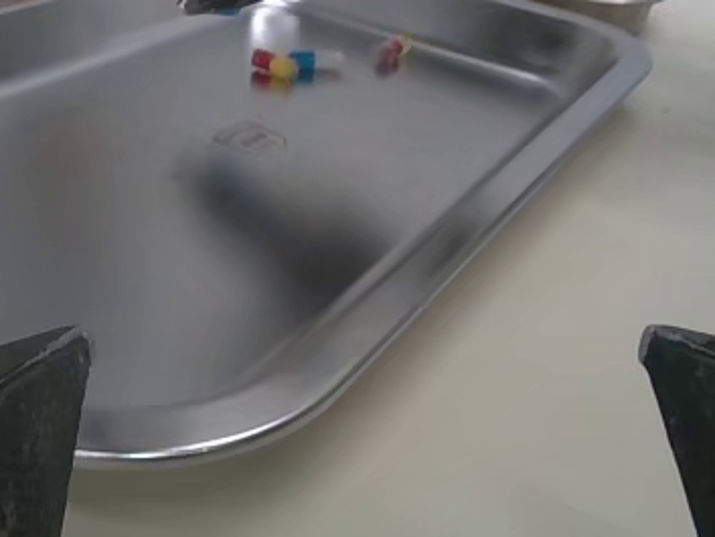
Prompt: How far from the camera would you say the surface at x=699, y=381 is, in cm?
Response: 9.1 centimeters.

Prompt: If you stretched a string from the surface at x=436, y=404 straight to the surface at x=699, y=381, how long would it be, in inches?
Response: Looks like 3.1 inches.

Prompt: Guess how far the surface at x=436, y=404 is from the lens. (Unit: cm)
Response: I'd say 16.4 centimeters.

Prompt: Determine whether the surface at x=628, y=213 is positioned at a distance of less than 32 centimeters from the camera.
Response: Yes

